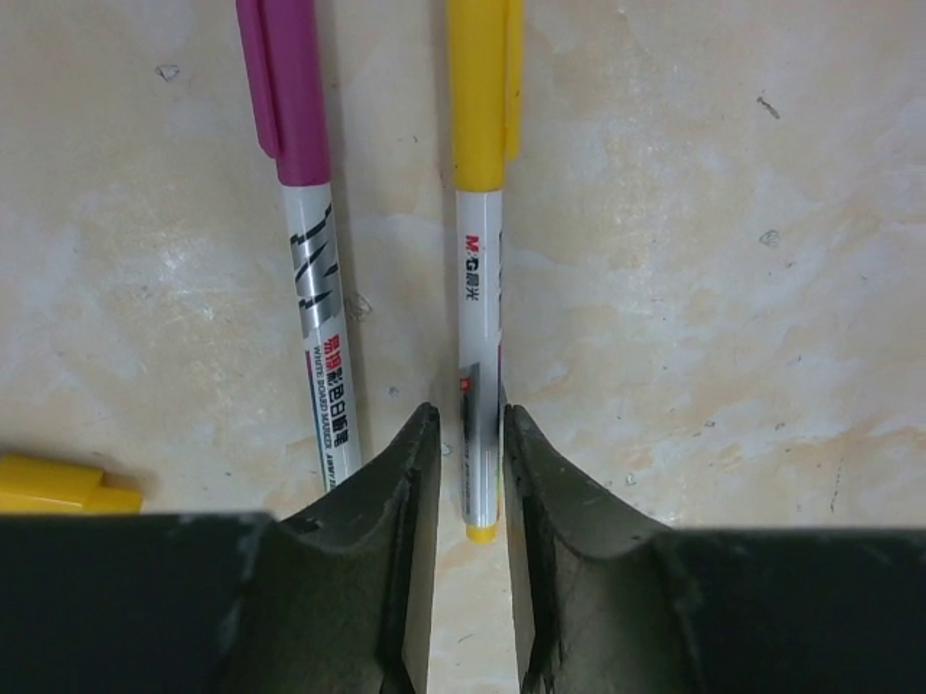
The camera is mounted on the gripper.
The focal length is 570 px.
Input: Would a right-to-left scan of this photo reach the magenta-capped pen at (278, 28) before the yellow cap at (36, 485)?
Output: yes
Input: If a cover slid in from the right edge of the image, would the yellow-capped pen at (486, 28) be hidden after or before the magenta-capped pen at (278, 28)?
Output: before
Input: Between the claim that the yellow-capped pen at (486, 28) is further left than the yellow cap at (36, 485) and the claim that the yellow cap at (36, 485) is further left than the yellow-capped pen at (486, 28), which is mistaken, the first claim or the second claim?
Output: the first claim
